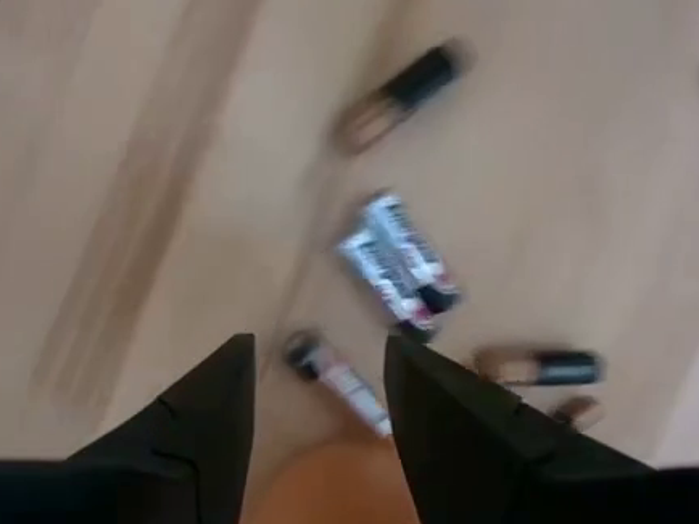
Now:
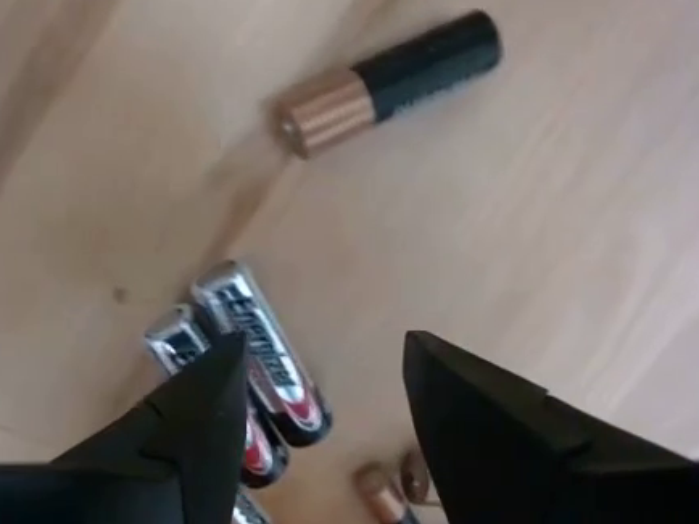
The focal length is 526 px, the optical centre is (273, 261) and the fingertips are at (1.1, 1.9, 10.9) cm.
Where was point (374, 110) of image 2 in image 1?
[402, 112]
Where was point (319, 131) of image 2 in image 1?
[368, 134]
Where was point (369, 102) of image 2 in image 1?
[399, 108]
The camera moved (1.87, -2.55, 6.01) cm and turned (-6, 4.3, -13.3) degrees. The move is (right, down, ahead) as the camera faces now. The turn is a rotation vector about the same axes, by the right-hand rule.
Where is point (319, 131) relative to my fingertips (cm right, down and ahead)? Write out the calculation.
Same point in image 1: (368, 134)
Lens distortion: small
Corrected for the turn = (368, 134) rotated by (6, -4.3, 13.3) degrees = (364, 98)
Disparity in x = 364 − 319 = 45 px
Pixels from centre = 364 − 273 = 91 px
Depth = (focal length × move right − pixels from centre × move ahead) / disparity = (526 × 1.87 − 91 × 6.01) / 45 = (983.62 − 546.91) / 45 = 436.71 / 45 = 9.7 cm
Right of the camera = (x − centre x) × depth / focal length = (319 − 273) × 9.7 / 526 = 0.8 cm
Down from the camera = (y − centre y) × depth / focal length = (131 − 261) × 9.7 / 526 = -2.4 cm
From the fingertips = (right, down, depth) − fingertips = (0.8, -2.4, 9.7) − (1.1, 1.9, 10.9) = (-0.3, -4.3, -1.2) cm
Between the fingers? no
